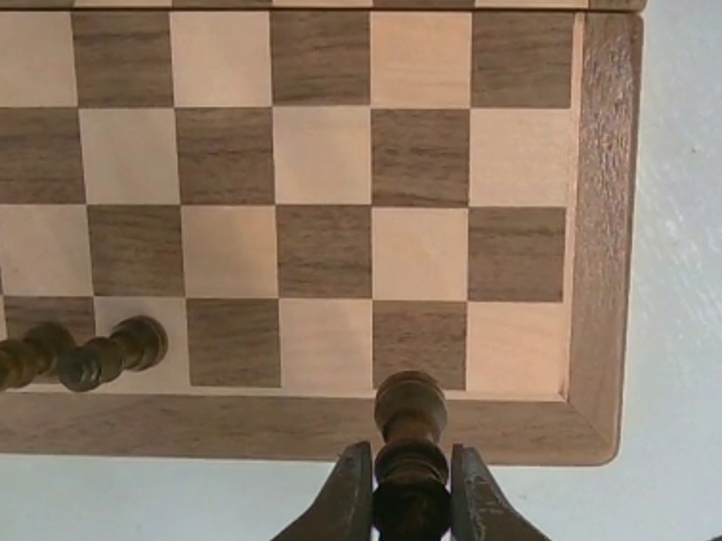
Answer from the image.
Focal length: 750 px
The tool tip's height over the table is 12 cm.
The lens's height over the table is 26 cm.
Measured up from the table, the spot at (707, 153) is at 0 cm.
